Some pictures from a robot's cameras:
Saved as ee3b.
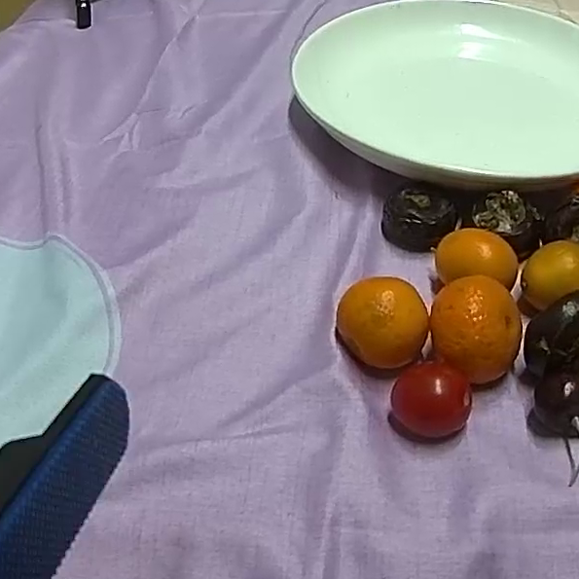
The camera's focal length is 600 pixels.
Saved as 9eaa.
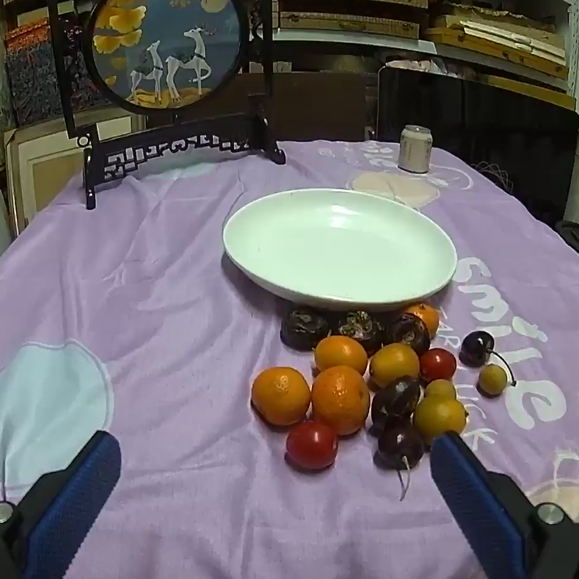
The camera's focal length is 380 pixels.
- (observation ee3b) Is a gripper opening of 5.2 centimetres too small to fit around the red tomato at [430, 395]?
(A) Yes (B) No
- (B)
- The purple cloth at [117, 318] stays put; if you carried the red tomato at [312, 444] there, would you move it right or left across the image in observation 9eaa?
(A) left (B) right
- (A)
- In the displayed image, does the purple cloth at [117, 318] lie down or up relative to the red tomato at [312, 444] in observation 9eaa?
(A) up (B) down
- (A)
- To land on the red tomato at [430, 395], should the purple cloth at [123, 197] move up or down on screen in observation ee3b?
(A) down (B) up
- (A)
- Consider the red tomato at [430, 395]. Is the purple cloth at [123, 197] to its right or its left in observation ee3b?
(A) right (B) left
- (B)
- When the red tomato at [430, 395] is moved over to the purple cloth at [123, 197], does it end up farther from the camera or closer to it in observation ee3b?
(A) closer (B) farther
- (B)
